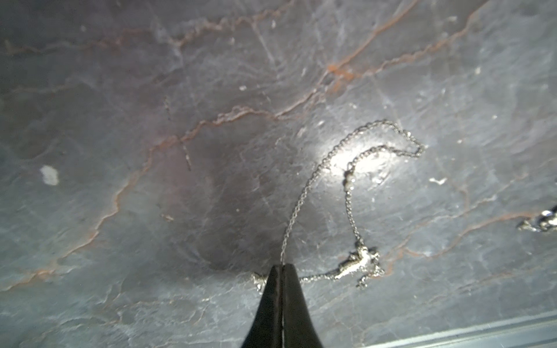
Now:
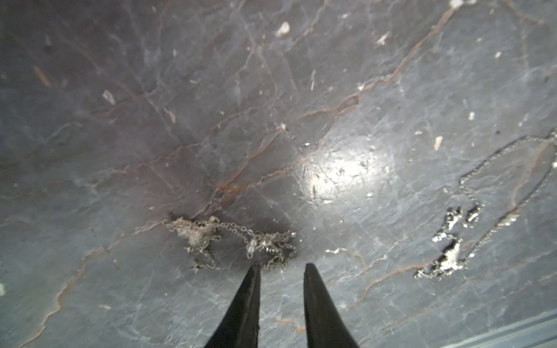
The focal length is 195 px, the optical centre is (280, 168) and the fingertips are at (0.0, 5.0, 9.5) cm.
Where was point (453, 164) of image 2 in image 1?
out of view
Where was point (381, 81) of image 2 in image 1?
out of view
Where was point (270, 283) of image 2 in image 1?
[358, 212]
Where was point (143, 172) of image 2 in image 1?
[242, 31]
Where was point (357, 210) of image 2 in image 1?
[483, 129]
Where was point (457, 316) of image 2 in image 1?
[545, 284]
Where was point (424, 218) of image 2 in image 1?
[556, 152]
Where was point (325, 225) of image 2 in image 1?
[440, 143]
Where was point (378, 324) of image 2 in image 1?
[458, 281]
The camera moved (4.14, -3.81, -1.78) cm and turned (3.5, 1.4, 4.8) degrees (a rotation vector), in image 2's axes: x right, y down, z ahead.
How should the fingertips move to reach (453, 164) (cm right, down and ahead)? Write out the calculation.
In image 1: out of view, so can't triangulate
Depth ~ 10.1 cm
Right of the camera = (x - centre x) * depth / focal length = (453 - 280) * 10.1 / 195 = 9.0 cm
Down from the camera = (y - centre y) * depth / focal length = (164 - 168) * 10.1 / 195 = -0.2 cm
From the fingertips = (right, down, depth) - fingertips = (9.0, -0.2, 10.1) - (0.0, 5.0, 9.5) = (9.0, -5.2, 0.6) cm
Between the fingers? no
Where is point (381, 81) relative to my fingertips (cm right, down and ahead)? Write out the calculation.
In image 1: out of view, so can't triangulate
Depth ~ 8.4 cm
Right of the camera ~ 4.4 cm
Down from the camera ~ -3.5 cm
From the fingertips = (right, down, depth) - fingertips = (4.4, -3.5, 8.4) - (0.0, 5.0, 9.5) = (4.4, -8.5, -1.1) cm
Between the fingers? no
